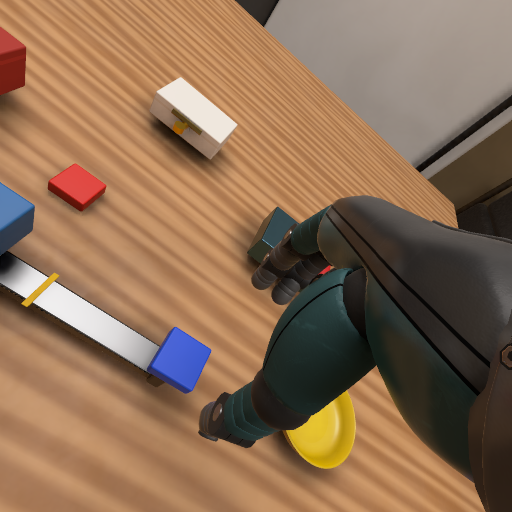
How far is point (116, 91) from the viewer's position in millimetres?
436

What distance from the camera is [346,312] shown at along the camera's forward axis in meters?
0.09

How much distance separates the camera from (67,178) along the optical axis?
31.9 centimetres

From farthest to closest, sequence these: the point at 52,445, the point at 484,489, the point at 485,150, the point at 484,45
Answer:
the point at 485,150 > the point at 484,45 > the point at 52,445 > the point at 484,489

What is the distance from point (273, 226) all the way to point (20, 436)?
29.8 cm

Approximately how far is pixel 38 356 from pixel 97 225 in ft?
0.44

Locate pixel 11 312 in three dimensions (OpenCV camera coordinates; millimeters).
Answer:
(-192, 44, 254)

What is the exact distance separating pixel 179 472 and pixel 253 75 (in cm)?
69.8

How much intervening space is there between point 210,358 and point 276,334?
243 millimetres

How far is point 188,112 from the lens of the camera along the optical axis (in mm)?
417

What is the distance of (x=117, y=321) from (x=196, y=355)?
0.247 feet

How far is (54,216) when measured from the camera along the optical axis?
309mm

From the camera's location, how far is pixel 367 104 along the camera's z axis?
4.397ft

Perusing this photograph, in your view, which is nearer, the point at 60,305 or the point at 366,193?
the point at 60,305

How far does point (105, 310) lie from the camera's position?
0.29m

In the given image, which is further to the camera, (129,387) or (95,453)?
(129,387)

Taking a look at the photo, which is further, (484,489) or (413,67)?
(413,67)

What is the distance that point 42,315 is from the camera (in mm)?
257

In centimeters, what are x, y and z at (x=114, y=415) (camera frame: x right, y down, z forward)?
(-11.3, 12.7, 25.8)

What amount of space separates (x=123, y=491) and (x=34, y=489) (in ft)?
0.19

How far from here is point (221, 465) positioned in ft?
0.93

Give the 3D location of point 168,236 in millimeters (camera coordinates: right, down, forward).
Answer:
(-100, -22, 368)

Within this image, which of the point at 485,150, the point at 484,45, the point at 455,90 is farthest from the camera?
the point at 485,150
